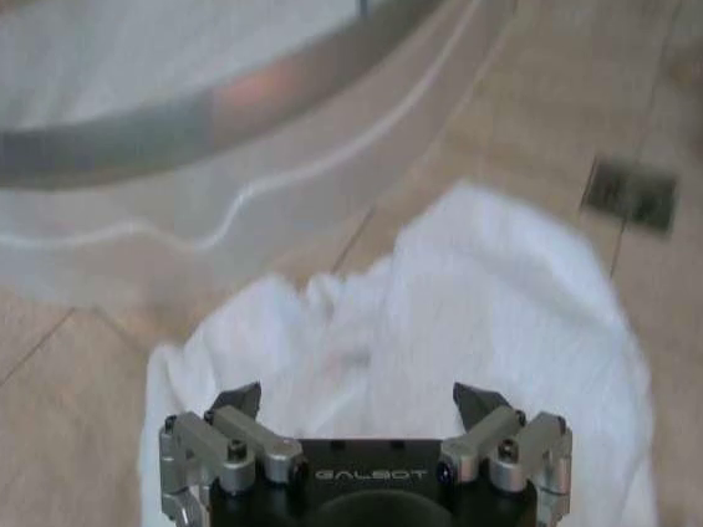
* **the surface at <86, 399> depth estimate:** 48 centimeters
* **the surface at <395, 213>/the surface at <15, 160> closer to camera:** the surface at <15, 160>
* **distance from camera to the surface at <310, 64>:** 45 centimeters
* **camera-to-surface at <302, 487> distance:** 13 centimeters
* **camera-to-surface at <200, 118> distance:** 42 centimeters
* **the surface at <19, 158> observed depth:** 43 centimeters
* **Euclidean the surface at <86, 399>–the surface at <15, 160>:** 22 centimeters
